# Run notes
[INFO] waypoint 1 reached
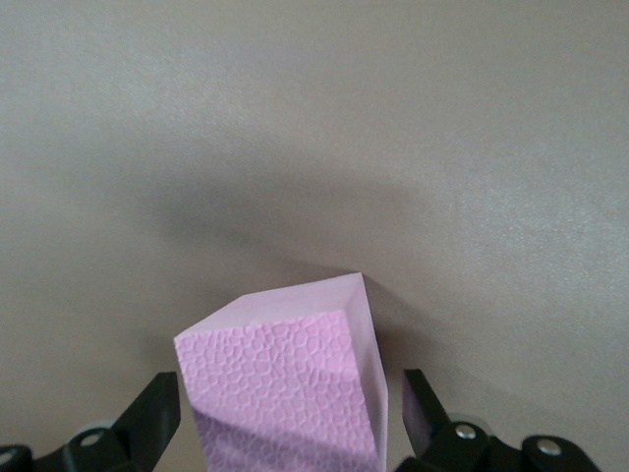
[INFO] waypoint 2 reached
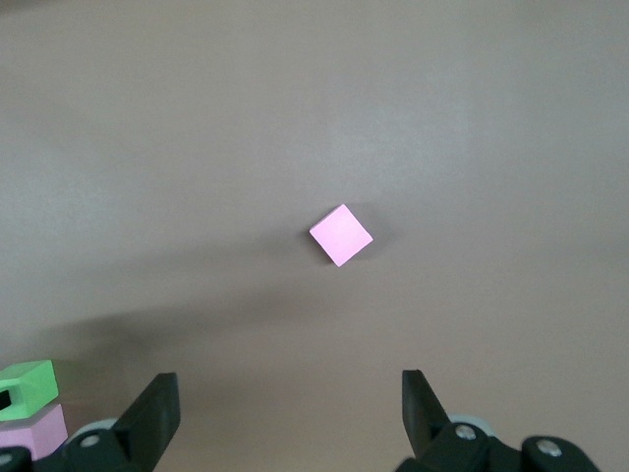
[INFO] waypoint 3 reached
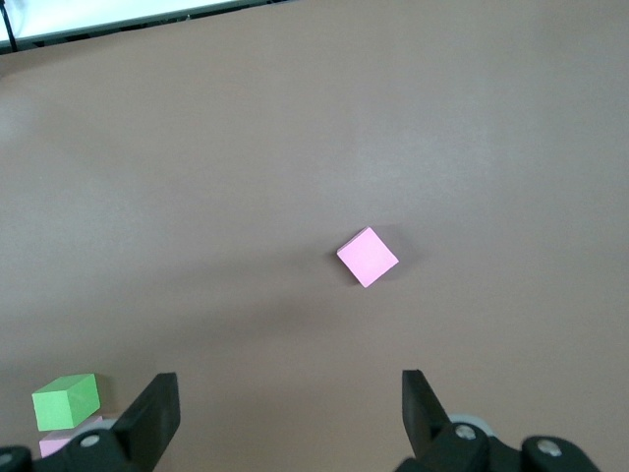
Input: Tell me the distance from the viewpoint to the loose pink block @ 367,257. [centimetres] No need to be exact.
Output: roughly 53cm
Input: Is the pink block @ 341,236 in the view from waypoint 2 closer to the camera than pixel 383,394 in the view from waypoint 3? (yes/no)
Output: yes
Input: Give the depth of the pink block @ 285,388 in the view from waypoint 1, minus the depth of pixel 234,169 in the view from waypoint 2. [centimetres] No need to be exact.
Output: -44cm
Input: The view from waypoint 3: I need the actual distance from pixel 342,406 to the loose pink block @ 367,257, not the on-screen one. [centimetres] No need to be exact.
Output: roughly 26cm
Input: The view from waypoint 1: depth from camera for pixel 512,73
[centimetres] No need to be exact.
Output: roughly 16cm
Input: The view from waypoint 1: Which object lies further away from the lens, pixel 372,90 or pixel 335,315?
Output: pixel 372,90
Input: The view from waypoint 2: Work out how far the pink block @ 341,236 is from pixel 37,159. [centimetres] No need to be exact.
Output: roughly 46cm
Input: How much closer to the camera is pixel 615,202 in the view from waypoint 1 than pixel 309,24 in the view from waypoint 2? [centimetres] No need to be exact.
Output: 38cm
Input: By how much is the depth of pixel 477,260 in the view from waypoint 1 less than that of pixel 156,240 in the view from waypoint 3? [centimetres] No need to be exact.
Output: 44cm
